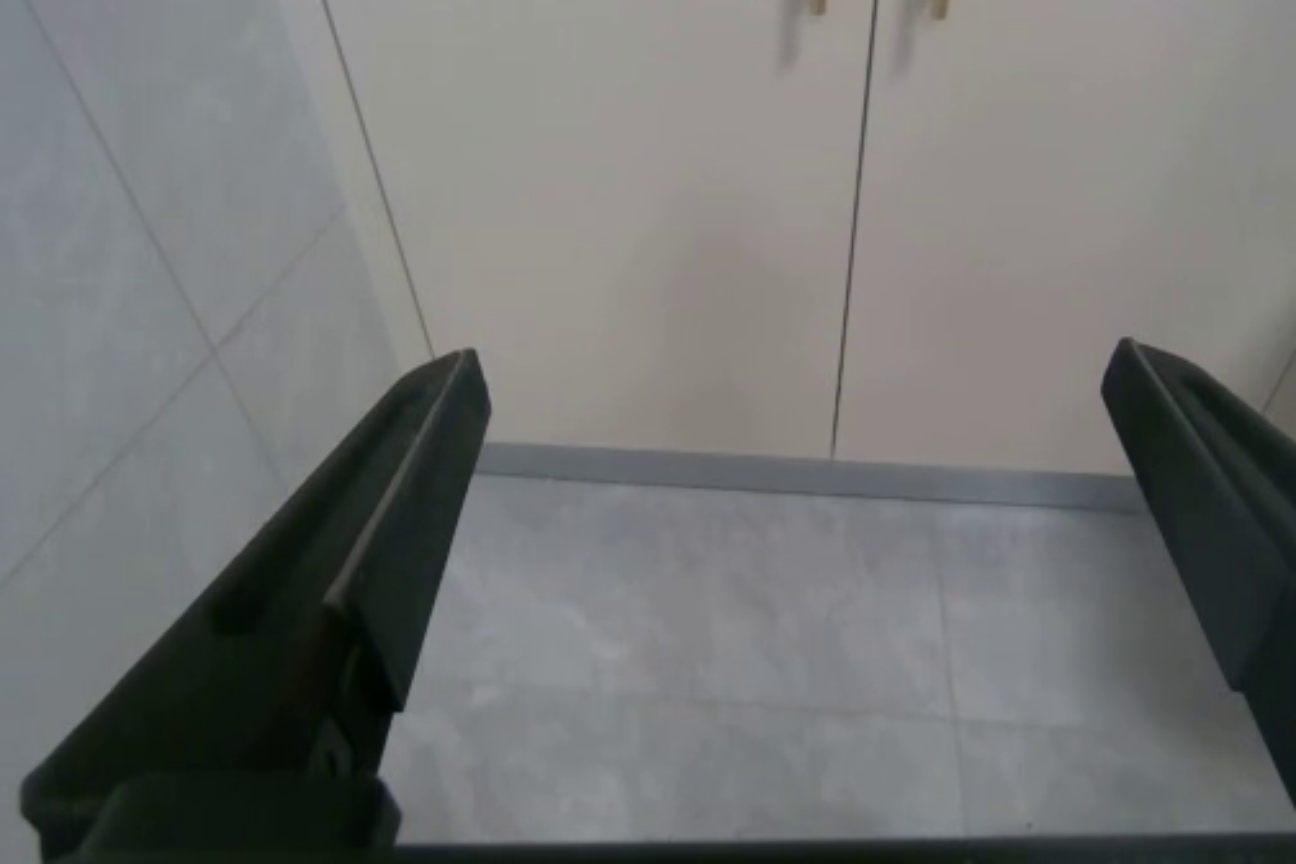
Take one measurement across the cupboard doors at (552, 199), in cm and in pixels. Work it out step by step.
Physical size: about 39.1 cm
Endpoints: (387, 199), (855, 199)
Size in pixels = 855 - 387 = 468 px
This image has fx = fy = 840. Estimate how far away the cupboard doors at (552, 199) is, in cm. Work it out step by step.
Distance from the camera = focal length * physical size / size in pixels = 840 * 39.1 / 468 = 70.2 cm
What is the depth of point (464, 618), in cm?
87.2
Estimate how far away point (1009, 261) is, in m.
0.712
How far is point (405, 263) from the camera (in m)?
0.748
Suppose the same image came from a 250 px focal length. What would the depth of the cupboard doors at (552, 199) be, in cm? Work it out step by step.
Distance from the camera = focal length * physical size / size in pixels = 250 * 39.1 / 468 = 20.9 cm
